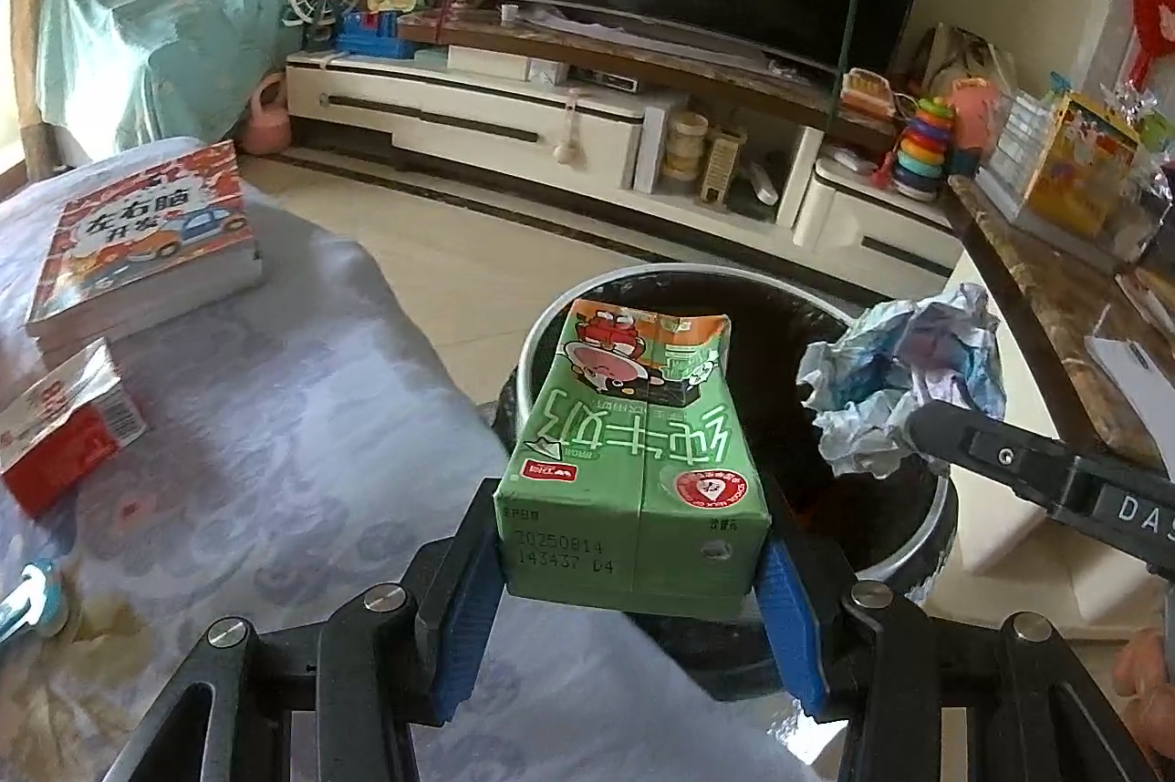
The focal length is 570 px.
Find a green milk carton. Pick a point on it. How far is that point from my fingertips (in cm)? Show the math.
Where the fingertips would meet: pixel (628, 502), depth ≈ 13.1 cm
Green milk carton: pixel (628, 501), depth ≈ 9.5 cm
Ahead = object depth - fingertip depth = 9.5 - 13.1 = -3.6 cm
Right of the fingertips ≈ 0.0 cm
Down from the fingertips ≈ -1.0 cm
Straight-line distance = √(ahead² + right² + down²) = √((-3.6)² + 0.0² + (-1.0)²) = 3.7 cm
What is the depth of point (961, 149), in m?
1.005
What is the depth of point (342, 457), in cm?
18.9
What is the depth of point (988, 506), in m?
0.626
